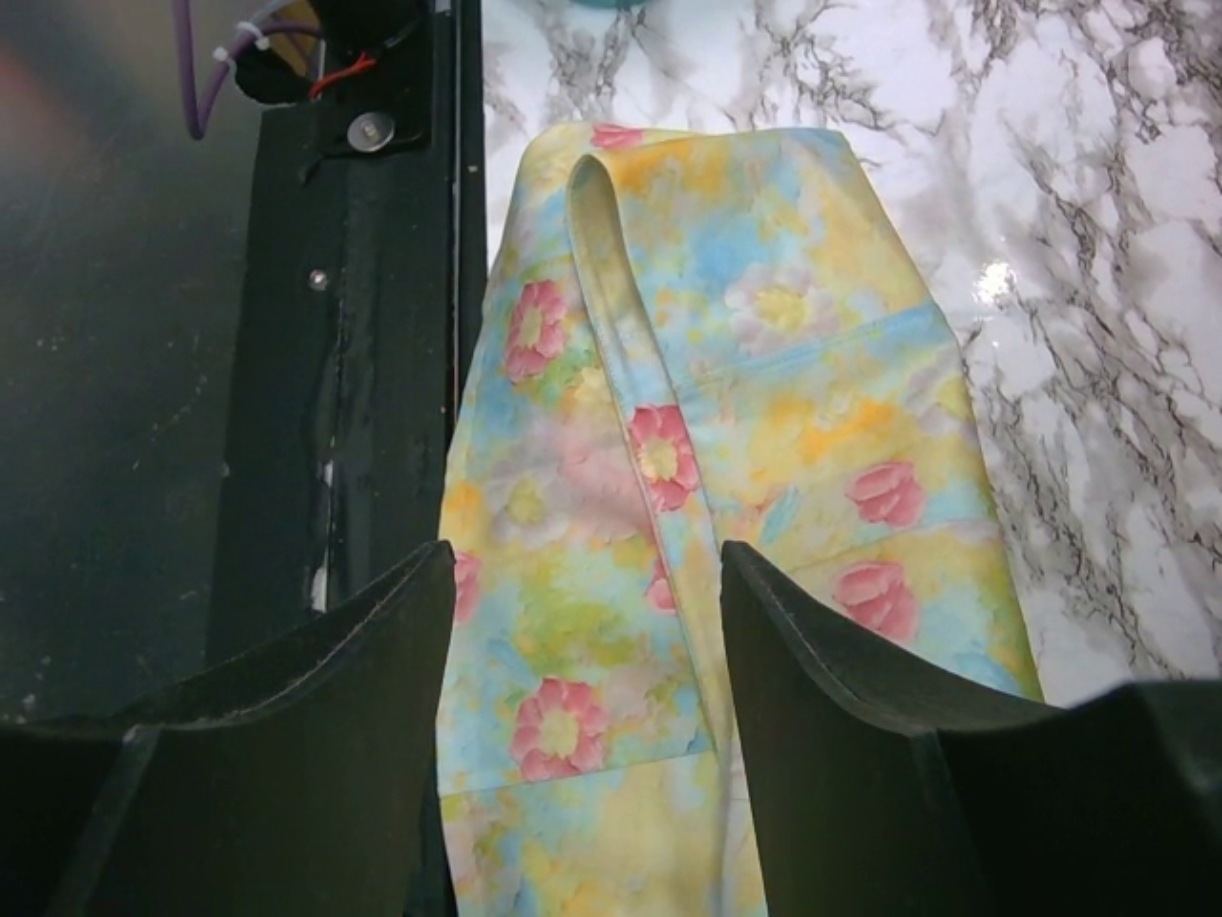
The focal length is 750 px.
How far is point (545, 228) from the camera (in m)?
0.361
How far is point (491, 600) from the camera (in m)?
0.350
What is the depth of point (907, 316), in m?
0.332
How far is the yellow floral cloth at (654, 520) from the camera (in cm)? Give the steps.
Physical size: about 24.5 cm
Edge pixels: (443, 520), (995, 520)
Apparent size = 995 - 443 = 552 px
Distance from the camera = focal length * physical size / apparent size = 750 * 24.5 / 552 = 33.3 cm
